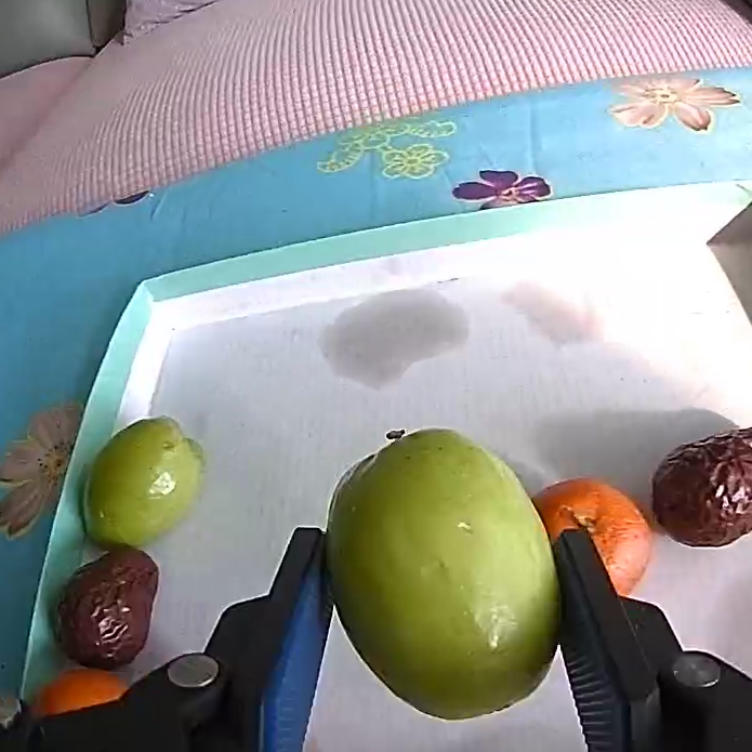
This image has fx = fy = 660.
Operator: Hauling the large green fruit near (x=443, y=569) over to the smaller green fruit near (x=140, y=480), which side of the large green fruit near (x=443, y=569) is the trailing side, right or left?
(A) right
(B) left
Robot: (A) right
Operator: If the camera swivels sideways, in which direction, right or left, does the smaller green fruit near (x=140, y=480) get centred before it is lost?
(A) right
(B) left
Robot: (B) left
